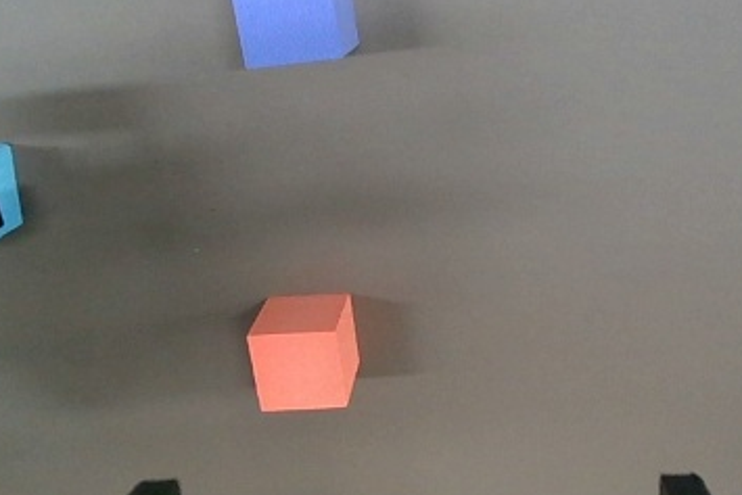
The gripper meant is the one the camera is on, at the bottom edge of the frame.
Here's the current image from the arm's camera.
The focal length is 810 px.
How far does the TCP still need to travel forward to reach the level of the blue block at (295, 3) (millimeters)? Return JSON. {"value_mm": 327}
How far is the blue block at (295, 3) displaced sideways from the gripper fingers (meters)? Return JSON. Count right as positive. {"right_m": -0.091}
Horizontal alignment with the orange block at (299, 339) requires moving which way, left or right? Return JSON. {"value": "left"}
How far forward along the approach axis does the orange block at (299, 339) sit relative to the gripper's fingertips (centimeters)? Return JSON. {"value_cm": 37.8}
